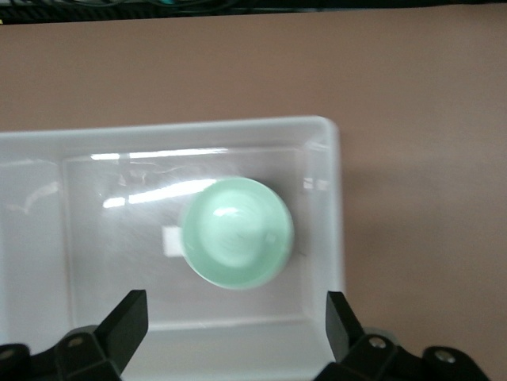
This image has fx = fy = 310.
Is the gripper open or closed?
Open
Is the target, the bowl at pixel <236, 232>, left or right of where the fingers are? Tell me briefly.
The bowl at pixel <236, 232> lies to the gripper's left.
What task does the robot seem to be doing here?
Picking or placing a bowl
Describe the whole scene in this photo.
A pale green bowl sits inside a white plastic bin on a plain brown surface. Two black gripper fingers reach in from the bottom edge, spread apart. Some dark cables or similar items show along the top edge.
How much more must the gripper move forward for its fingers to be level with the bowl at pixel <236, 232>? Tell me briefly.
The approach depth from the fingertips to the bowl at pixel <236, 232> is about 0.208 m.
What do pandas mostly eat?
Pandas mostly eat bamboo.
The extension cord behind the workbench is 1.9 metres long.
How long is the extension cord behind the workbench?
The extension cord is 1.9 metres long.
